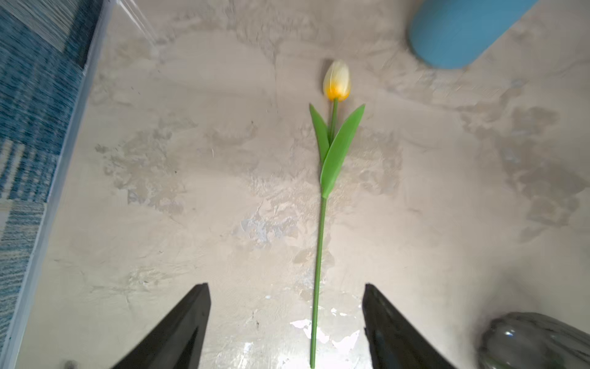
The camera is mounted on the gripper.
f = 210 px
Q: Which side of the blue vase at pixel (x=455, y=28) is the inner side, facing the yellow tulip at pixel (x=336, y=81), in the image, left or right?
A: left
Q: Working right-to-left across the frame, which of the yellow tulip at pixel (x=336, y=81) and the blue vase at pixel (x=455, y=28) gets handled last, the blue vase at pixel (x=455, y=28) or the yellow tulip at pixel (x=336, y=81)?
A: the yellow tulip
